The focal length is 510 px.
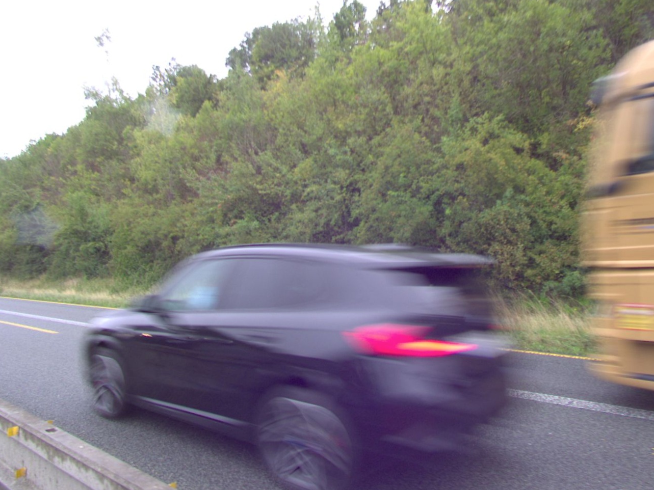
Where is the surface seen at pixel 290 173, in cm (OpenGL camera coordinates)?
(-128, 245, -1798)

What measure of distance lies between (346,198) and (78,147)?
104 feet

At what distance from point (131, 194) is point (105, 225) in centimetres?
419

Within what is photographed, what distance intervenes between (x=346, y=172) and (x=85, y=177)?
27.4 meters

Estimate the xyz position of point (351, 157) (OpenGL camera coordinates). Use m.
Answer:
(0.89, 3.01, -18.10)

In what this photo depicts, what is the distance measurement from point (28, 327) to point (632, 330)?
13.6 metres

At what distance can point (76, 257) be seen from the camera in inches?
1147

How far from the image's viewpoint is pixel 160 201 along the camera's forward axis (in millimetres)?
27020

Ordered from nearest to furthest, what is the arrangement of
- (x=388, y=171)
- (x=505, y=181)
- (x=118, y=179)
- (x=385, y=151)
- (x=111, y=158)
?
1. (x=505, y=181)
2. (x=388, y=171)
3. (x=385, y=151)
4. (x=118, y=179)
5. (x=111, y=158)

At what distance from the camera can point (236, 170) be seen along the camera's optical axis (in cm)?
2331

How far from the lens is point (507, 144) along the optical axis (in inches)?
513

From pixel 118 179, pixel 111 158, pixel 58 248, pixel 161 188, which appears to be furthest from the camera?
pixel 111 158

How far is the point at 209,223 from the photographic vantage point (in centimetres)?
2046

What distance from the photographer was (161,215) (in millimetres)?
22934

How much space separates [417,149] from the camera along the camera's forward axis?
14611 mm

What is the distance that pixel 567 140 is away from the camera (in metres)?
13.2

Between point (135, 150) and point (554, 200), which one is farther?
point (135, 150)

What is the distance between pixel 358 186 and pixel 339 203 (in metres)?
0.80

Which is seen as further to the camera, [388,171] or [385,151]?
[385,151]

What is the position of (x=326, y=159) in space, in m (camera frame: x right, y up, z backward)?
(0.00, 2.94, -18.03)

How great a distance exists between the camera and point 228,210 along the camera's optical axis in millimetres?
21517

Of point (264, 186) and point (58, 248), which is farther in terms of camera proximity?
point (58, 248)

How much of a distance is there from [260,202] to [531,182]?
11891mm
